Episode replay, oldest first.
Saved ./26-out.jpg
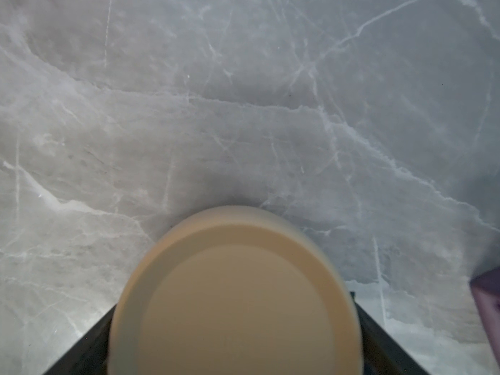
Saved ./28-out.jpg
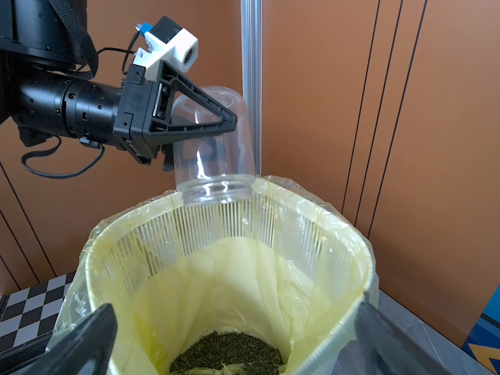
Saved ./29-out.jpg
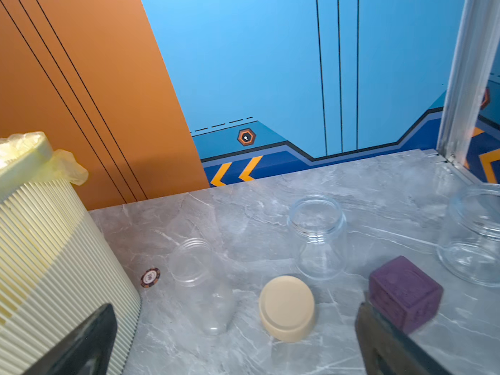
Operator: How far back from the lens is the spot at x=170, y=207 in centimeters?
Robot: 64.6 centimetres
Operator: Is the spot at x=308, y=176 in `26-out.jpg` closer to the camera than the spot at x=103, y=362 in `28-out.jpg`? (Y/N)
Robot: N
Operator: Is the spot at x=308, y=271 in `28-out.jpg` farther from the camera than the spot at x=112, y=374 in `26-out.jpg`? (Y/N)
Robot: Y
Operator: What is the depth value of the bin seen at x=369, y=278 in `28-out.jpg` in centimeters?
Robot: 22.6 centimetres
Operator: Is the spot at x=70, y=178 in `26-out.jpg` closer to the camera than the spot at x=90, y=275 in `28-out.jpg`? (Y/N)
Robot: Y
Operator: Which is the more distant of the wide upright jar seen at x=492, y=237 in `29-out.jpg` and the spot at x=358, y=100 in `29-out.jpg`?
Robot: the spot at x=358, y=100 in `29-out.jpg`
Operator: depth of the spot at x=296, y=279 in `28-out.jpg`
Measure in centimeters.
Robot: 35.5 centimetres
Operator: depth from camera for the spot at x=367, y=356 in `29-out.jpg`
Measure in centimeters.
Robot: 9.3 centimetres
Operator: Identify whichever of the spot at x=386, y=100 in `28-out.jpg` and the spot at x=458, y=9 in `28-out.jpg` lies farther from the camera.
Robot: the spot at x=386, y=100 in `28-out.jpg`
